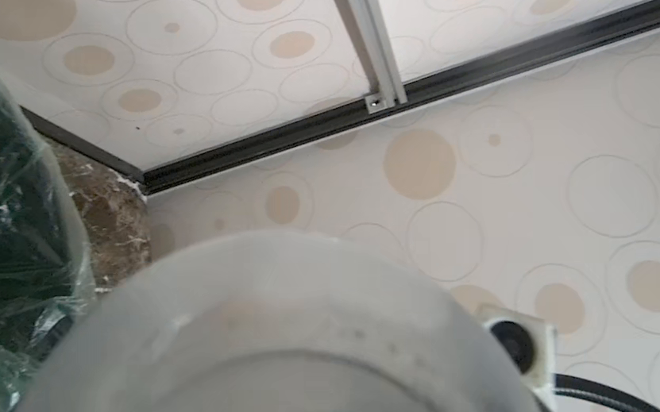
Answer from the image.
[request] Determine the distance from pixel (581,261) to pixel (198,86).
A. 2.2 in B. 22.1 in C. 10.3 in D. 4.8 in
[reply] B
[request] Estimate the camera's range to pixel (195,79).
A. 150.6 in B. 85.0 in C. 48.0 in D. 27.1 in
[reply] D
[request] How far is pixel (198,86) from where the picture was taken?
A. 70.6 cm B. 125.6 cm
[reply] A
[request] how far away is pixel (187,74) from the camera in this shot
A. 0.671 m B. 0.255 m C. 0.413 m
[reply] A
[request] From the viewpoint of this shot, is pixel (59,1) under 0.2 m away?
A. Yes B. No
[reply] B
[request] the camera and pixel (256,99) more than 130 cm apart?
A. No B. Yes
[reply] A
